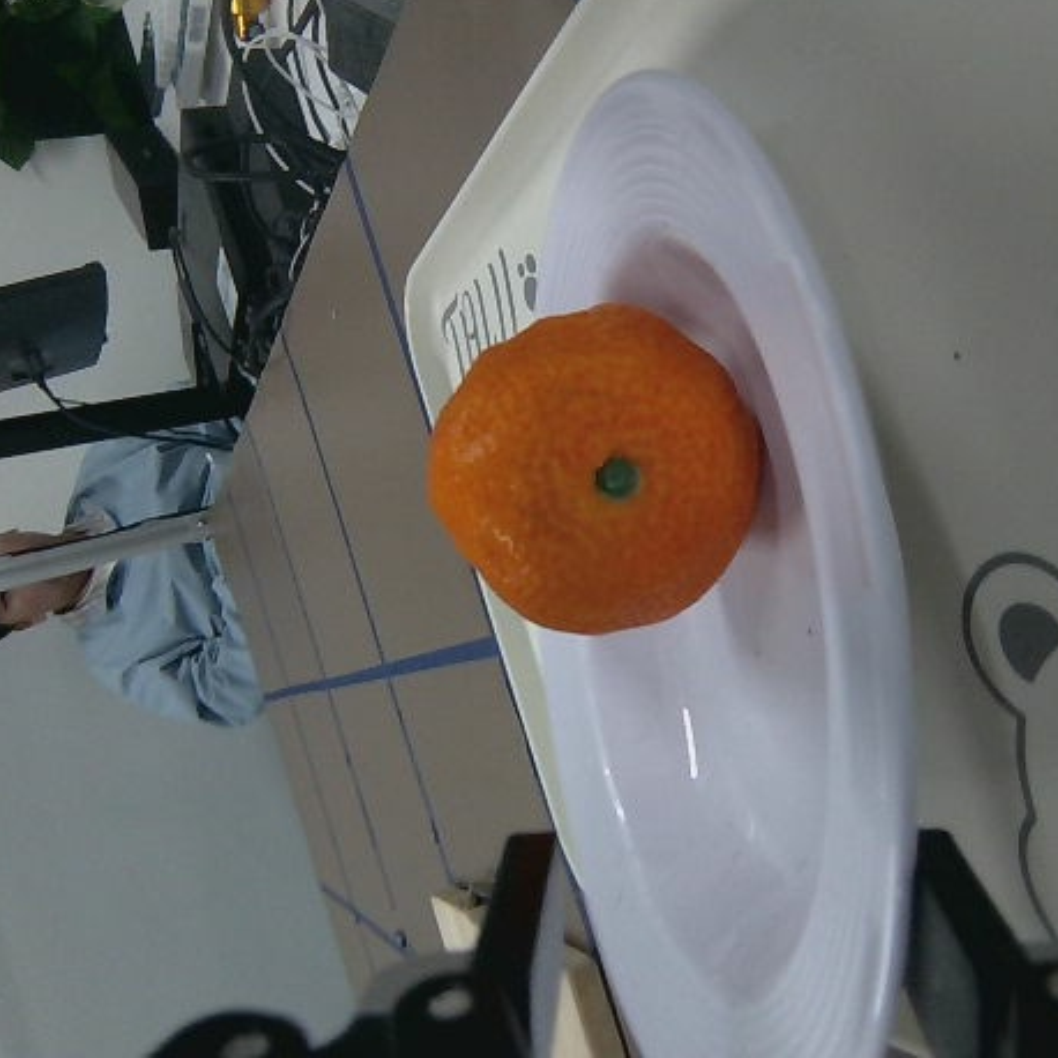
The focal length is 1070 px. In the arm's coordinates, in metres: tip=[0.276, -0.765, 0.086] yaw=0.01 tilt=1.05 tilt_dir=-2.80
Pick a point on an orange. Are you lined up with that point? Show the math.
Orange: pixel (597, 446)
Going straight down, the gripper lands at: (845, 841)
Error right in the picture ≈ -0.073 m
Error up in the picture ≈ 0.048 m
Picture right, in the arm's axes = (cos(yaw), sin(yaw)) = (cos(0.01), sin(0.01)) = (1.000, 0.010)
Picture up, in the arm's axes = (-sin(yaw), cos(yaw)) = (-0.010, 1.000)
Move = error right · picture right + error up · picture up = -0.073 · (1.000, 0.010) + 0.048 · (-0.010, 1.000) = (-0.073, 0.047) m
Goal = tip + move = (0.276, -0.765) + (-0.073, 0.047) = (0.203, -0.718) m
Length of the move = √((-0.073)² + 0.047²) = 0.087 m
Lined up (within 0.02 m)? 0.087 ≥ 0.02, so no
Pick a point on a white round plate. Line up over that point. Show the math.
White round plate: pixel (735, 735)
Going straight down, the gripper lands at: (845, 841)
Error right in the picture ≈ -0.089 m
Error up in the picture ≈ -0.046 m (measured in the arm's xy plane; from this camera angle, the point appears above the landing spot)
Picture right, in the arm's axes = (cos(yaw), sin(yaw)) = (cos(0.01), sin(0.01)) = (1.000, 0.010)
Picture up, in the arm's axes = (-sin(yaw), cos(yaw)) = (-0.010, 1.000)
Move = error right · picture right + error up · picture up = -0.089 · (1.000, 0.010) + (-0.046) · (-0.010, 1.000) = (-0.089, -0.047) m
Goal = tip + move = (0.276, -0.765) + (-0.089, -0.047) = (0.187, -0.812) m
Length of the move = √((-0.089)² + (-0.047)²) = 0.101 m
Lined up before moving (within 0.02 m)? 0.101 ≥ 0.02, so no
